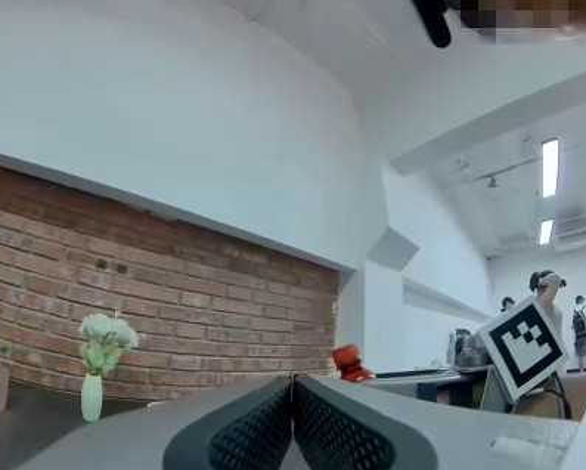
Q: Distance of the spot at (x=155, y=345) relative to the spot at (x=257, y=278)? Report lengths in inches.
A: about 19.9 in
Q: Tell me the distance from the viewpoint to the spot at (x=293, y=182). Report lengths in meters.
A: about 1.114 m
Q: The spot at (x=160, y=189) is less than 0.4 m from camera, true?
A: nope
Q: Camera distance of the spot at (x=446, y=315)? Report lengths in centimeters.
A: about 237.0 cm
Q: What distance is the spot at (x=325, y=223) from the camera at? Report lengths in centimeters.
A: about 117.4 cm
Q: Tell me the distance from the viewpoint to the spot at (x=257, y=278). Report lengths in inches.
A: about 39.2 in
